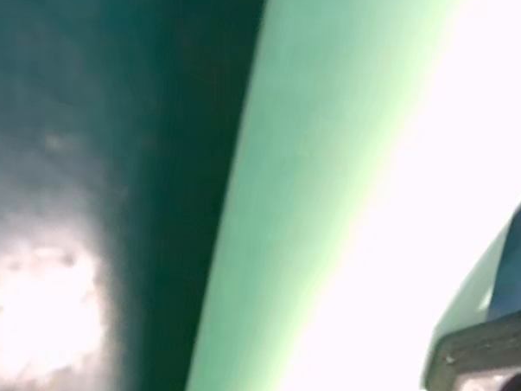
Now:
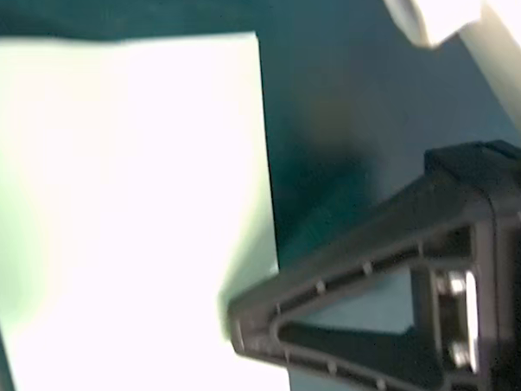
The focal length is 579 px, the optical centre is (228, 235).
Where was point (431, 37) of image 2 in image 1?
moved
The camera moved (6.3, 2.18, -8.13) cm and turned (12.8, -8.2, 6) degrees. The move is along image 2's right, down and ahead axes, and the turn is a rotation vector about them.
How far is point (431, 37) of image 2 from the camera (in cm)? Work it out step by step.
In image 1: it moved, so can't triangulate
Depth by eye ≈ 13.9 cm
